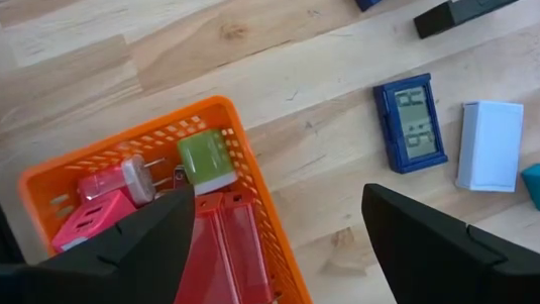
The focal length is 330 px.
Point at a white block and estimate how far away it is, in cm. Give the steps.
Location: (490, 143)
Endpoints: (486, 191), (494, 101)
Size in the image = sqrt((494 - 486)^2 + (191 - 101)^2) = 90 px
Actual size: about 6.1 cm
Depth = focal length * actual size / size in the image = 330 * 6.1 / 90 = 22.4 cm
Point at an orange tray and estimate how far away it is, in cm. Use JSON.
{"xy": [128, 140], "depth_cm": 16.2}
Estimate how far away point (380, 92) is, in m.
0.214
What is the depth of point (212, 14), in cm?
20.8
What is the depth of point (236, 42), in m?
0.210
